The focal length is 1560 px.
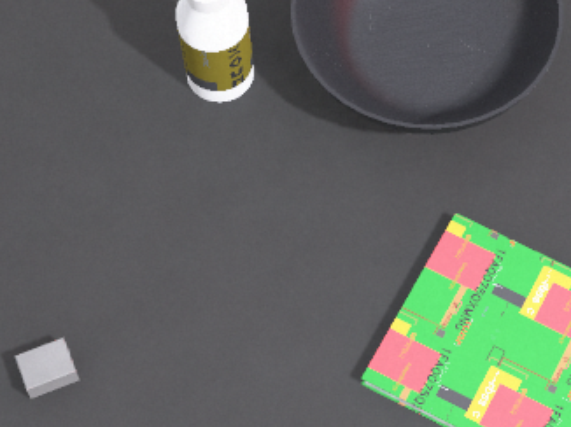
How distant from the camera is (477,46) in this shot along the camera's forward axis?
1.107 metres

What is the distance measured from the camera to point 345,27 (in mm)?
1111

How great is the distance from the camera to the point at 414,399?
98.6 centimetres

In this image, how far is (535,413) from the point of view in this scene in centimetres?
97.8

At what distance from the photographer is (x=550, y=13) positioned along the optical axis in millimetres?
1069

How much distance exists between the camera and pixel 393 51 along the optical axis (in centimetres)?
110.8

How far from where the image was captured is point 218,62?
1052 millimetres

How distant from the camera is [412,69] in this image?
1101 millimetres
